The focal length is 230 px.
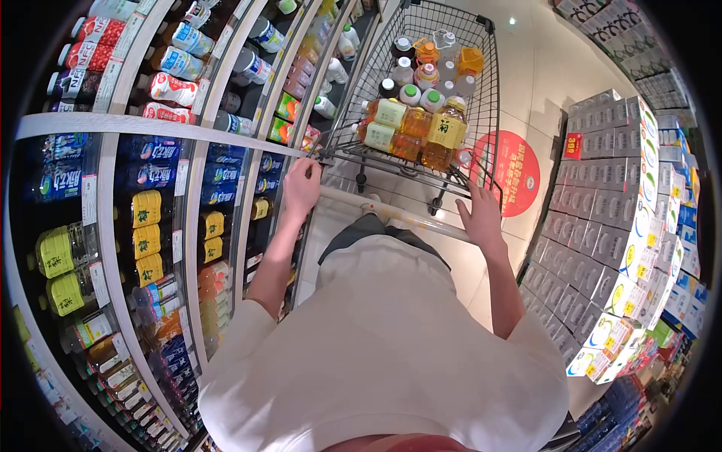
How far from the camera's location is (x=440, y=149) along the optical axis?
0.61 m

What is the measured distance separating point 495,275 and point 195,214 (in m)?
0.73

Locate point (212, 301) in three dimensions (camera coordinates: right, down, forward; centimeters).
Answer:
(-54.7, 27.0, 70.3)

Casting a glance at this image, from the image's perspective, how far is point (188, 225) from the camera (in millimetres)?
487

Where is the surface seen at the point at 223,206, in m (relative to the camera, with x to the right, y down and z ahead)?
(-0.493, -0.078, 0.731)

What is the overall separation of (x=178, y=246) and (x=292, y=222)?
0.35 m

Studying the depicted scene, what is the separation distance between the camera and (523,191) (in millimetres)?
1226

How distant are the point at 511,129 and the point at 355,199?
51.58 inches

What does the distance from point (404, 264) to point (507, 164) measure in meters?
1.21

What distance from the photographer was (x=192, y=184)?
46.2cm

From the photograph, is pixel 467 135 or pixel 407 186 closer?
pixel 467 135

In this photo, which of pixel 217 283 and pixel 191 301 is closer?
pixel 191 301

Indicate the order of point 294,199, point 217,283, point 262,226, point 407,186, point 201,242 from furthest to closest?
1. point 407,186
2. point 262,226
3. point 217,283
4. point 201,242
5. point 294,199

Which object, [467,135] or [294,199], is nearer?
[294,199]

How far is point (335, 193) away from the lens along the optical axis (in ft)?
1.74

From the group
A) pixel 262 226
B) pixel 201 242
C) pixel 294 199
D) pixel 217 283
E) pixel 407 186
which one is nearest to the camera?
pixel 294 199

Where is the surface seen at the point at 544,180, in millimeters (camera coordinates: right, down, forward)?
(1241, -321, 1169)

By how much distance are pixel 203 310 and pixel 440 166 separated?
954 mm

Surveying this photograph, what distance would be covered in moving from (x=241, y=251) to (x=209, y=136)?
0.49 metres

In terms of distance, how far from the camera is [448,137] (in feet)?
1.86

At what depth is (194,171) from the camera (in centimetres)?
45.5

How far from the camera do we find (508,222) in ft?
4.23

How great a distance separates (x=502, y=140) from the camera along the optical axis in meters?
1.21
